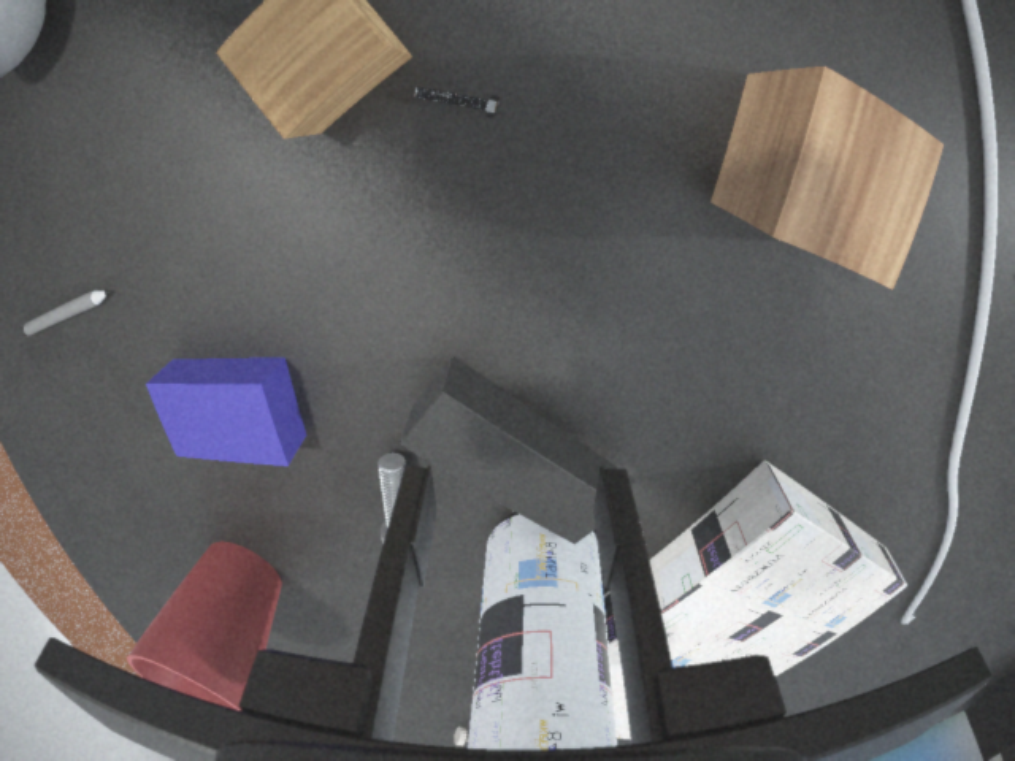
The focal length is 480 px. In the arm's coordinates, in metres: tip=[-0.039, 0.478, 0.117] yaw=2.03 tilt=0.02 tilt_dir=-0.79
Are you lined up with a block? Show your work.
Block: pixel (828, 170)
Going straight down, the gripper lands at: (523, 294)
Offset right in the picture ≈ 0.076 m
Offset up in the picture ≈ 0.056 m
Picture right, in the arm's axes = (cos(yaw), sin(yaw)) = (cos(2.03), sin(2.03)) = (-0.443, 0.896)
Picture up, in the arm's axes = (-sin(yaw), cos(yaw)) = (-0.896, -0.443)
Move = offset right · picture right + offset up · picture up = 0.076 · (-0.443, 0.896) + 0.056 · (-0.896, -0.443) = (-0.084, 0.043) m
New position = tip + move = (-0.039, 0.478) + (-0.084, 0.043) = (-0.123, 0.521) m
Length of the move = √((-0.084)² + 0.043²) = 0.094 m
Lined up (within 0.02 m)? 0.094 ≥ 0.02, so no
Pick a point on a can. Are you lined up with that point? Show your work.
Can: pixel (541, 644)
Going straight down, the gripper lands at: (523, 294)
Offset right in the picture ≈ 0.009 m
Offset up in the picture ≈ -0.098 m
Picture right, in the arm's axes = (cos(yaw), sin(yaw)) = (cos(2.03), sin(2.03)) = (-0.443, 0.896)
Picture up, in the arm's axes = (-sin(yaw), cos(yaw)) = (-0.896, -0.443)
Move = offset right · picture right + offset up · picture up = 0.009 · (-0.443, 0.896) + (-0.098) · (-0.896, -0.443) = (0.084, 0.051) m
New position = tip + move = (-0.039, 0.478) + (0.084, 0.051) = (0.045, 0.529) m
Length of the move = √(0.084² + 0.051²) = 0.098 m
Lined up (within 0.02 m)? 0.098 ≥ 0.02, so no
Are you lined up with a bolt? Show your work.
Bolt: pixel (460, 100)
Going straight down, the gripper lands at: (523, 294)
Offset right in the picture ≈ -0.019 m
Offset up in the picture ≈ 0.065 m
Picture right, in the arm's axes = (cos(yaw), sin(yaw)) = (cos(2.03), sin(2.03)) = (-0.443, 0.896)
Picture up, in the arm's axes = (-sin(yaw), cos(yaw)) = (-0.896, -0.443)
Move = offset right · picture right + offset up · picture up = -0.019 · (-0.443, 0.896) + 0.065 · (-0.896, -0.443) = (-0.050, -0.046) m
New position = tip + move = (-0.039, 0.478) + (-0.050, -0.046) = (-0.089, 0.432) m
Length of the move = √((-0.050)² + (-0.046)²) = 0.068 m
Lined up (within 0.02 m)? 0.068 ≥ 0.02, so no
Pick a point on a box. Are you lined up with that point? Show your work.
Box: pixel (762, 581)
Going straight down, the gripper lands at: (523, 294)
Offset right in the picture ≈ 0.116 m
Offset up in the picture ≈ -0.122 m
Picture right, in the arm's axes = (cos(yaw), sin(yaw)) = (cos(2.03), sin(2.03)) = (-0.443, 0.896)
Picture up, in the arm's axes = (-sin(yaw), cos(yaw)) = (-0.896, -0.443)
Move = offset right · picture right + offset up · picture up = 0.116 · (-0.443, 0.896) + (-0.122) · (-0.896, -0.443) = (0.058, 0.158) m
New position = tip + move = (-0.039, 0.478) + (0.058, 0.158) = (0.019, 0.636) m
Length of the move = √(0.058² + 0.158²) = 0.168 m
Lined up (within 0.02 m)? 0.168 ≥ 0.02, so no
